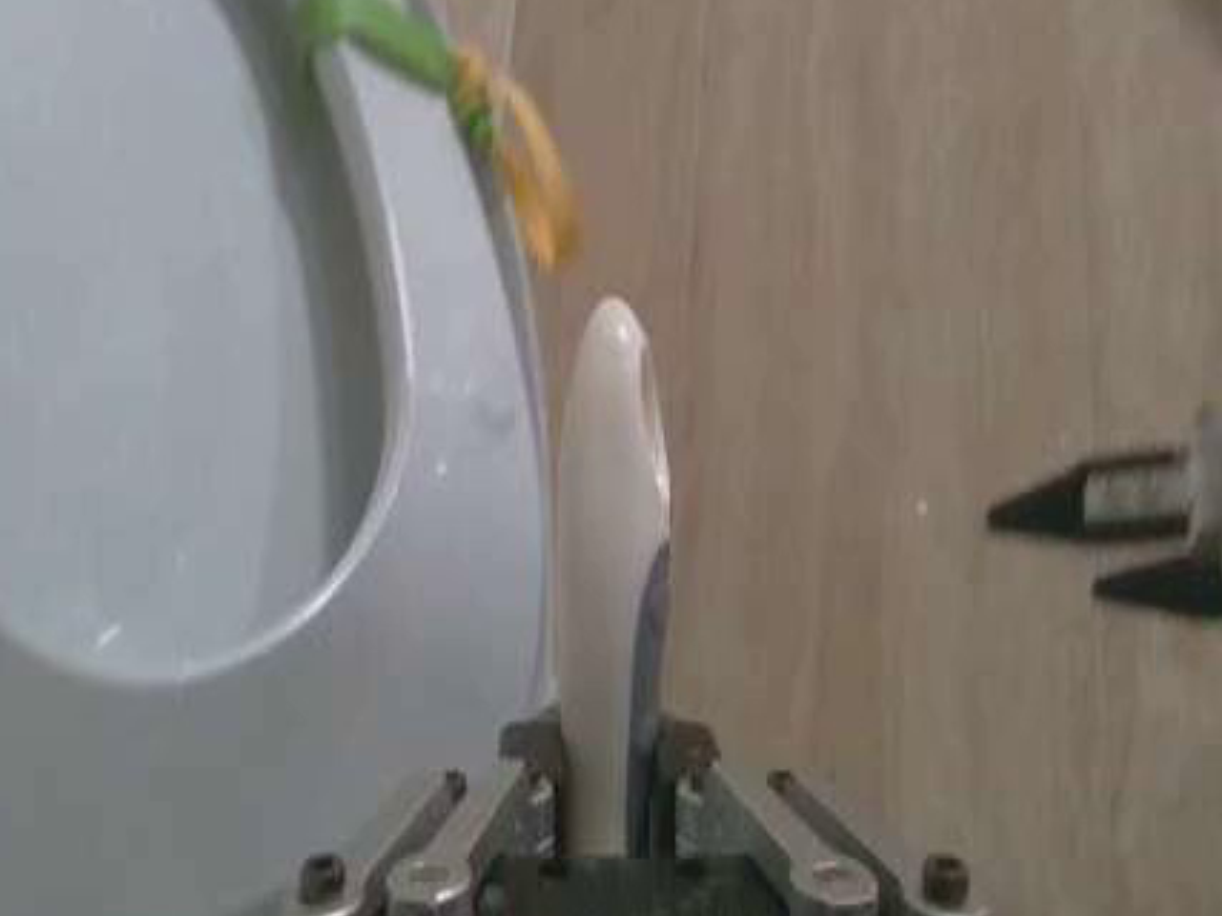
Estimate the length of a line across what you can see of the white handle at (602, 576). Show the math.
Real size: about 2.1 cm
Endpoints: (556, 576), (665, 576)
Size in pixels = 665 - 556 = 109 px
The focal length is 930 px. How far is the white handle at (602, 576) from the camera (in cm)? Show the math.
Distance from the camera = focal length * real size / size in pixels = 930 * 2.1 / 109 = 17.9 cm
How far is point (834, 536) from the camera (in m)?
0.66
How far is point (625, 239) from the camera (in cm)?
86.1
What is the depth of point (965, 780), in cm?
56.1
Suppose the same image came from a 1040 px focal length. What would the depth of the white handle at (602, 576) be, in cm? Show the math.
Distance from the camera = focal length * real size / size in pixels = 1040 * 2.1 / 109 = 20.0 cm
